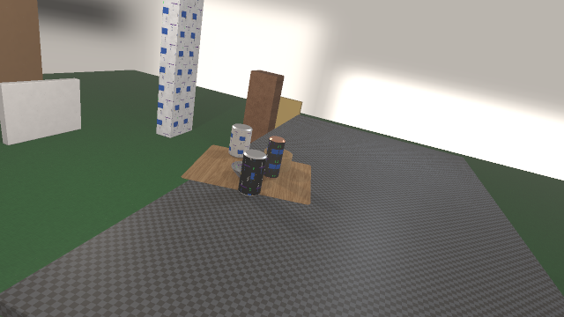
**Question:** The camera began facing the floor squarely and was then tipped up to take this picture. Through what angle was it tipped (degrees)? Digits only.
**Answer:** 70

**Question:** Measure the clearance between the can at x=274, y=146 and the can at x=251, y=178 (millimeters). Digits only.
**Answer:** 91

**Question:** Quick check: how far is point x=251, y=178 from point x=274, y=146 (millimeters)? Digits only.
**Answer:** 164

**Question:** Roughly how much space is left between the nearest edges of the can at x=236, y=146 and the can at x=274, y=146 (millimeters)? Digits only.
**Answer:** 129

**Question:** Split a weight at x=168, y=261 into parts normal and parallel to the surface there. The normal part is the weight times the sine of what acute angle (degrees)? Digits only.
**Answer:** 90

